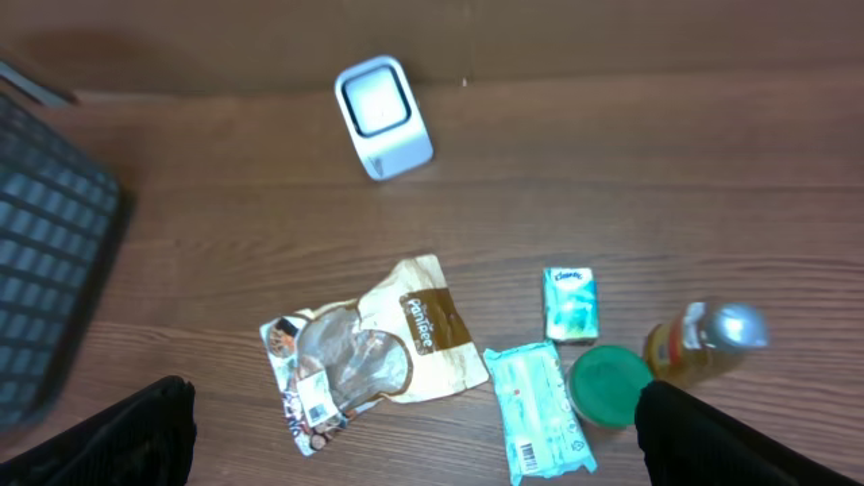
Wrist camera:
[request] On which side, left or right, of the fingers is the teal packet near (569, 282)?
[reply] right
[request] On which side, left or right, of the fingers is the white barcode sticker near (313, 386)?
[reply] left
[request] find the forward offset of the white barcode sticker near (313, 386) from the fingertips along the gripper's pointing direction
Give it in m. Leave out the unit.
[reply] 0.29
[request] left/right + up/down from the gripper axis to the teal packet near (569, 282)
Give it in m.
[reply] right by 0.14, down by 0.16
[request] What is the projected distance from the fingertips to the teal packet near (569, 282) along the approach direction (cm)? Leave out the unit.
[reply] 33
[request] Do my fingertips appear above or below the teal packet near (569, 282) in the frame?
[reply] below
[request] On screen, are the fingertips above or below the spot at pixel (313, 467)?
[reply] above
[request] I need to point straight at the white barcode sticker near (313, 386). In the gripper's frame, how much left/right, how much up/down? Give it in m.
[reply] left by 0.12, down by 0.27
